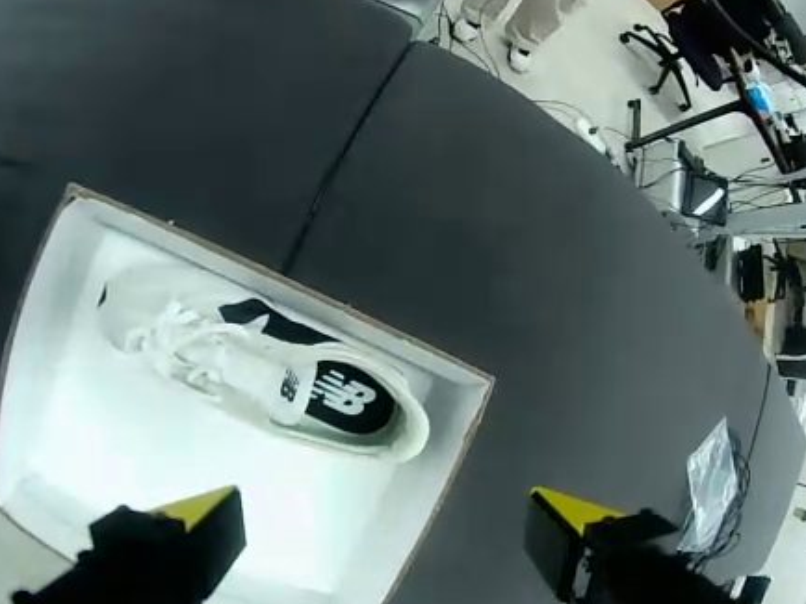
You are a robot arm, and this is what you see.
depth of the shoe at (x=281, y=374) (cm): 27.6
depth of the white shoebox (cm): 31.0
depth of the sneaker at (x=519, y=58) (cm): 118.9
Distance (the white shoebox at (x=99, y=435), the shoe at (x=281, y=374)) (cm): 22.0
the shoe at (x=281, y=374) - width (cm): 8.2
